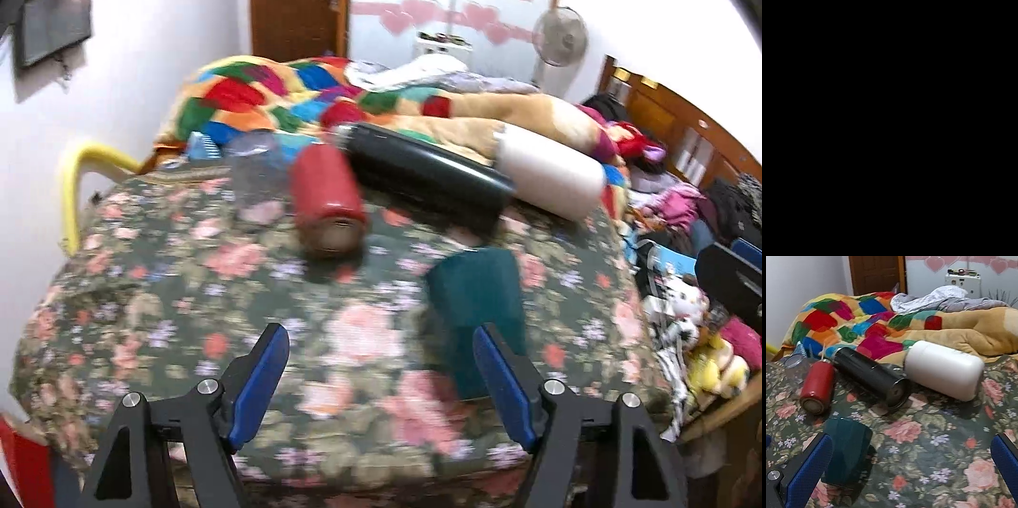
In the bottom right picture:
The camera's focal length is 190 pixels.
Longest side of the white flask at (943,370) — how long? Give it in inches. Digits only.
5.5

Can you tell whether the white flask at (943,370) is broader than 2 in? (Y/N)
Y

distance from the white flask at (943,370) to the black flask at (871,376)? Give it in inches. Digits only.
4.8

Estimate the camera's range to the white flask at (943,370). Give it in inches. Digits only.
12.2

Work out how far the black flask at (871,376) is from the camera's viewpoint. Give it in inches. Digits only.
12.8

